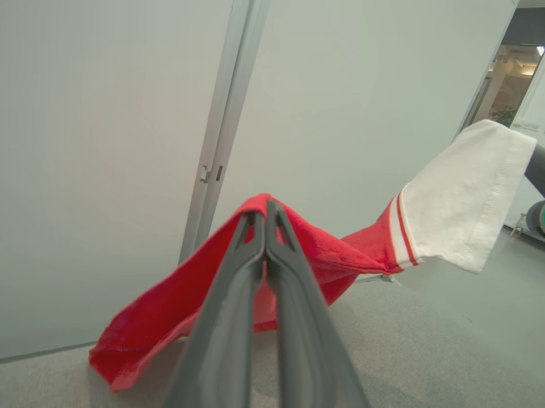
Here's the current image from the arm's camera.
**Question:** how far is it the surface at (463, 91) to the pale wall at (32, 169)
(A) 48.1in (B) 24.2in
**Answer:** A

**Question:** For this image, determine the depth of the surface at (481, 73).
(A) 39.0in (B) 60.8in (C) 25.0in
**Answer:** A

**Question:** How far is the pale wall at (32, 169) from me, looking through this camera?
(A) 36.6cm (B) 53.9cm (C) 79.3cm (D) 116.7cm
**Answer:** A

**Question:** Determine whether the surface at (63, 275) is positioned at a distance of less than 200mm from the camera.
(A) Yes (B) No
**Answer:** B

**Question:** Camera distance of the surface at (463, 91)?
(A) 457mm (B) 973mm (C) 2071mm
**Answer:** B

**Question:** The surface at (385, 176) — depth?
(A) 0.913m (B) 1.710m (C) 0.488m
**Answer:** A

